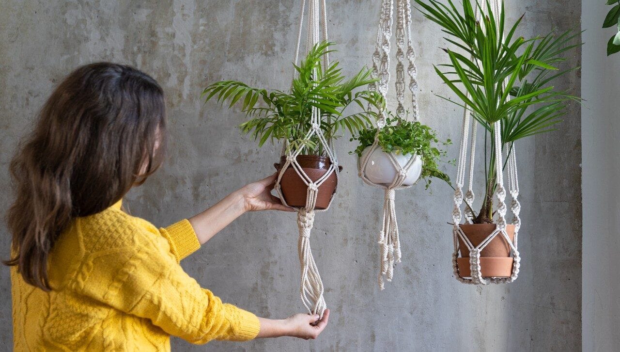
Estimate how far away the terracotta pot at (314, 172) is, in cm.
162.8
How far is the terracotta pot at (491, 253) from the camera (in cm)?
163.0
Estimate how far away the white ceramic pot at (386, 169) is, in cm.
163.7
